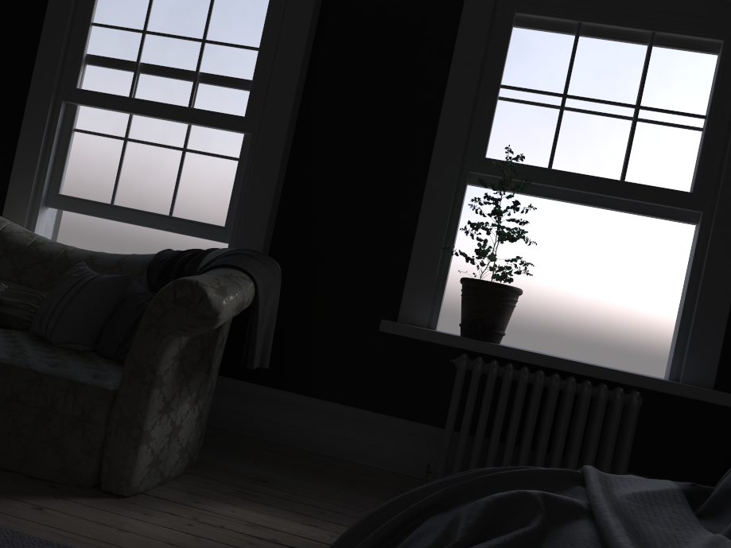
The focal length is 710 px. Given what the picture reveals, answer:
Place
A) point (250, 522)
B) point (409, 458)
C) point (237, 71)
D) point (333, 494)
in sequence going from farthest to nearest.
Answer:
1. point (237, 71)
2. point (409, 458)
3. point (333, 494)
4. point (250, 522)

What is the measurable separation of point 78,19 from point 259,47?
4.27 ft

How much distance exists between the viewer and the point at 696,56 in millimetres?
4149

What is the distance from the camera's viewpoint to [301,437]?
443 cm

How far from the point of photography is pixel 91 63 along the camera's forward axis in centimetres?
483

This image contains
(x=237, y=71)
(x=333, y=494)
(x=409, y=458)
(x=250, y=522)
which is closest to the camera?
(x=250, y=522)

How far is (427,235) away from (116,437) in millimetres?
2174

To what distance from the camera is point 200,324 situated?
2.87m

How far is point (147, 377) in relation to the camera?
2.90m

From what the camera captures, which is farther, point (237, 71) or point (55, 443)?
point (237, 71)

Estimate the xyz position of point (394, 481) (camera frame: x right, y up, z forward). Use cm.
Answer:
(17, -121, 408)

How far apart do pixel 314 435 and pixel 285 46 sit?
8.11ft

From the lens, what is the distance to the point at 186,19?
4.73 metres

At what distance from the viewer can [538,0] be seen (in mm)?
4306

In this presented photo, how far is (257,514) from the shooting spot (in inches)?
119

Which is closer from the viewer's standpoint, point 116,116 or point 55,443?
point 55,443

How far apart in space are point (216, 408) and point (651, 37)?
3505 millimetres

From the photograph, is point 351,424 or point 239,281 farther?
point 351,424

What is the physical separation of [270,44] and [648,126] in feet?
7.85

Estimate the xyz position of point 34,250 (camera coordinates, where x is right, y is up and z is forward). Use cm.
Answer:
(-195, 13, 418)

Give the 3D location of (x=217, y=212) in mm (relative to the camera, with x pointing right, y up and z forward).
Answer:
(-970, 400, 4653)

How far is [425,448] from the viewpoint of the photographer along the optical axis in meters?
4.31

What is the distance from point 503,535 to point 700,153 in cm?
357
